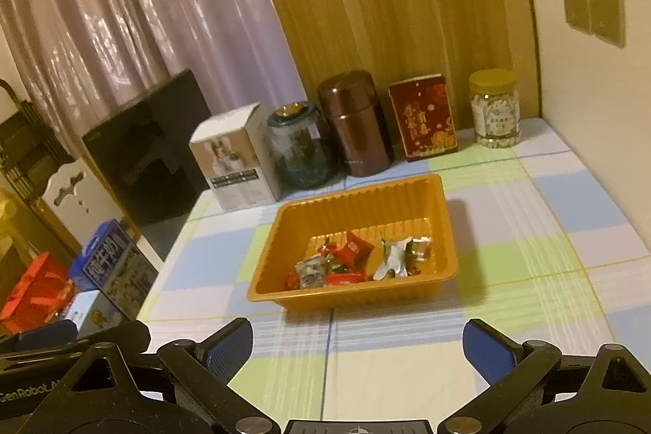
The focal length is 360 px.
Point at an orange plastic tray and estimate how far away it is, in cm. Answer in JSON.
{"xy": [407, 207], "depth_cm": 56.3}
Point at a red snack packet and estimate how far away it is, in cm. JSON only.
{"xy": [357, 248], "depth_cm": 52.3}
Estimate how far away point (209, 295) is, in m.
0.569
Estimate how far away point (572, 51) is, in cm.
48.0
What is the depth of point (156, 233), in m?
1.064
